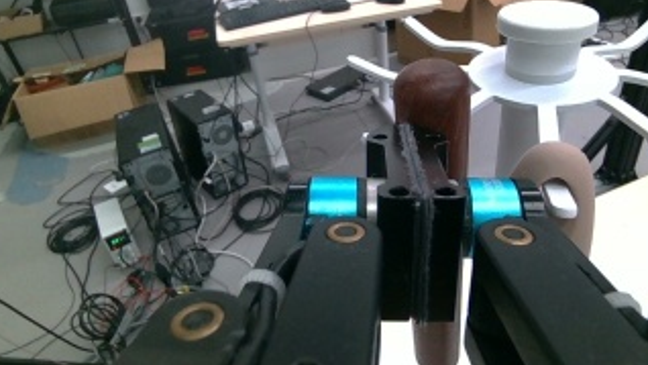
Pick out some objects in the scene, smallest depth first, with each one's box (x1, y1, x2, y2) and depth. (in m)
white power supply: [94, 198, 141, 267], 1.424 m
black computer tower: [116, 104, 200, 241], 1.480 m
black computer tower: [167, 90, 249, 198], 1.605 m
cardboard box: [10, 41, 165, 141], 2.108 m

